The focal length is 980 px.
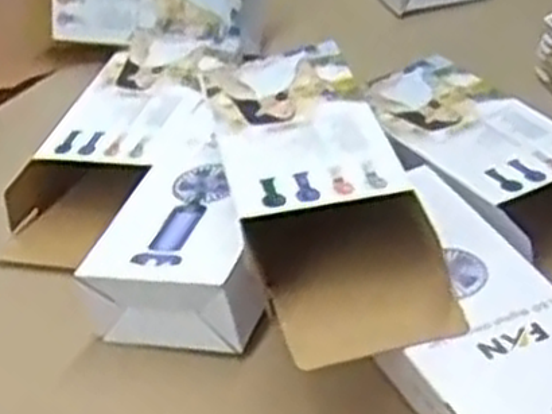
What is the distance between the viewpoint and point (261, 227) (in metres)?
0.531

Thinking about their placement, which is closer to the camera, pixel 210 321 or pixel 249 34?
pixel 210 321

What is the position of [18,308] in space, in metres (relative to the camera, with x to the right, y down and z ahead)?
(-0.164, 0.064, 0.633)

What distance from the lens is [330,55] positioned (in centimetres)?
65.3

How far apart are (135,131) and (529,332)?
337 millimetres

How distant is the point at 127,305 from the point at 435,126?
0.244 meters

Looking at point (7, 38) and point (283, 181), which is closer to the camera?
point (283, 181)

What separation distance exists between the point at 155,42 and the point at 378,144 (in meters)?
0.320

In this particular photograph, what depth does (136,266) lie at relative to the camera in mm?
586

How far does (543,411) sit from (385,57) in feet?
1.866

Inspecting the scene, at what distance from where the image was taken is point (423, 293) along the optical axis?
0.521 m

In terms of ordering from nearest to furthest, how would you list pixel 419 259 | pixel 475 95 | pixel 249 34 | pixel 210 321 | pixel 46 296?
pixel 419 259, pixel 210 321, pixel 46 296, pixel 475 95, pixel 249 34

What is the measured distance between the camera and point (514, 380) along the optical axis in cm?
47.1

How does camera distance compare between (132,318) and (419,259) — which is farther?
(132,318)

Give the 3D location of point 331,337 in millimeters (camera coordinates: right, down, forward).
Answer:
(29, 68, 512)

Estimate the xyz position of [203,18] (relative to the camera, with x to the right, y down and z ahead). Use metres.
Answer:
(-0.062, -0.164, 0.864)

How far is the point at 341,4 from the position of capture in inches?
41.19

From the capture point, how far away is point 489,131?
65.3 centimetres

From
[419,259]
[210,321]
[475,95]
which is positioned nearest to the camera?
[419,259]

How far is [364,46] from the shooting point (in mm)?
1002

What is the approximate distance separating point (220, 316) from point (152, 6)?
1.307ft

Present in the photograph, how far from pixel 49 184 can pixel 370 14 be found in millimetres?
416

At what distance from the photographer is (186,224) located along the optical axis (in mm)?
612
